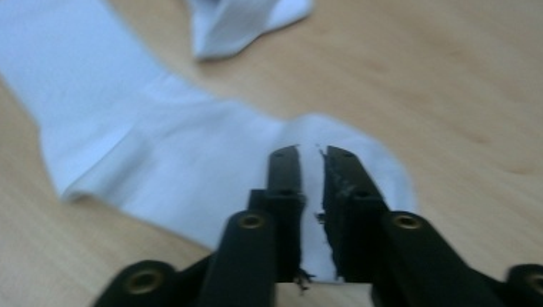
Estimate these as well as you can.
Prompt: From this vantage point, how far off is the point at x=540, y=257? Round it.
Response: 7 in or so.

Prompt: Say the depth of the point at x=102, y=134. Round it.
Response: Roughly 7 in from the viewpoint.

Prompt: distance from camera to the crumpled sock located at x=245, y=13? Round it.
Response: Approximately 8 in.

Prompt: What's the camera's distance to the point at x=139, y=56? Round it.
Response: Maybe 8 in.

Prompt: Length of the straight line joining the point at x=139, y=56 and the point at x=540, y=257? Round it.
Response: I get 11 in.

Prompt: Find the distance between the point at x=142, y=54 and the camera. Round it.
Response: Depth: 8 in.

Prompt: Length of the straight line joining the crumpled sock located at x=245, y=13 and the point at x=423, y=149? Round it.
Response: Around 6 in, point to point.

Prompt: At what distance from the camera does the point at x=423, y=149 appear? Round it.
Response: It's roughly 8 in from the lens.

